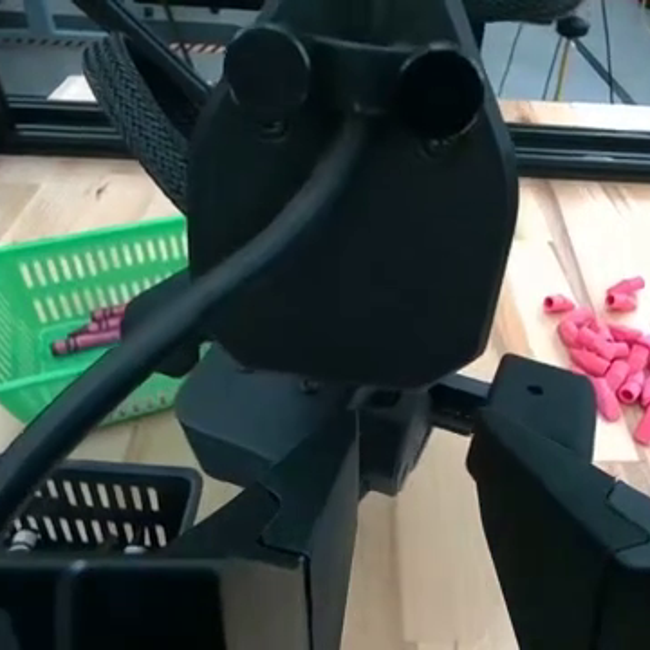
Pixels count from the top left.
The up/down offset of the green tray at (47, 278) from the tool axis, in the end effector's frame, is 37 mm down.
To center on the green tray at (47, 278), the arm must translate left.
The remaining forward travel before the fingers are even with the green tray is 236 mm.
